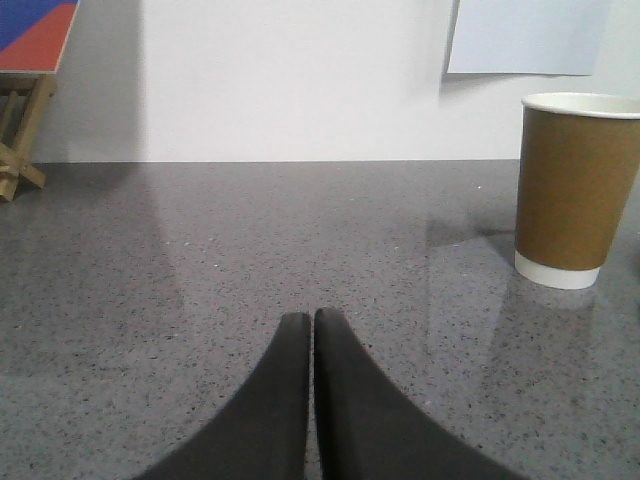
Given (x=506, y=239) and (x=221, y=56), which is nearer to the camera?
(x=506, y=239)

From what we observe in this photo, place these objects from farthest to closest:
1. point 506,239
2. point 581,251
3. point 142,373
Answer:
point 506,239 → point 581,251 → point 142,373

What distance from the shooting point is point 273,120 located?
65.8 cm

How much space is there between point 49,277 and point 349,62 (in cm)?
43.9

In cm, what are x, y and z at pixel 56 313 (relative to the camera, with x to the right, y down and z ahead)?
(-15.9, 5.8, 31.2)

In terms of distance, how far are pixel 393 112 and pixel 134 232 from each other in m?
0.383

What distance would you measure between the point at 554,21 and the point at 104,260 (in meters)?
0.584

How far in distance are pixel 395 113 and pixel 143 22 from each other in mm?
338

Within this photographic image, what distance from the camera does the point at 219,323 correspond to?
30.4cm

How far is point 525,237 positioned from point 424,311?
0.367ft

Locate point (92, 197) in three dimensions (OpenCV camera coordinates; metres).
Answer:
(-0.226, -0.024, 0.517)

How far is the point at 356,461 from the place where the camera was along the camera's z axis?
2.44 inches

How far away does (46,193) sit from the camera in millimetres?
532

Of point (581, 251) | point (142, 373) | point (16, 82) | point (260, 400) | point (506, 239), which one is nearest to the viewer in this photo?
point (260, 400)

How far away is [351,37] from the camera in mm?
621

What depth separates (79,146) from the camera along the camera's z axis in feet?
2.164

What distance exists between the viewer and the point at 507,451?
218 millimetres

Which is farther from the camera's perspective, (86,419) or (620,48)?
(620,48)

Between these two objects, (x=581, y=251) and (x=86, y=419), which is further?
(x=581, y=251)

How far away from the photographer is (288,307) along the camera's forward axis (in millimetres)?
321

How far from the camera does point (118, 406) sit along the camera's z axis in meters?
0.237

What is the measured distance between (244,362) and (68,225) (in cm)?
26.8

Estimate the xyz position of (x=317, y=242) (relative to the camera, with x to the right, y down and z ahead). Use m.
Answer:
(0.007, 0.019, 0.417)
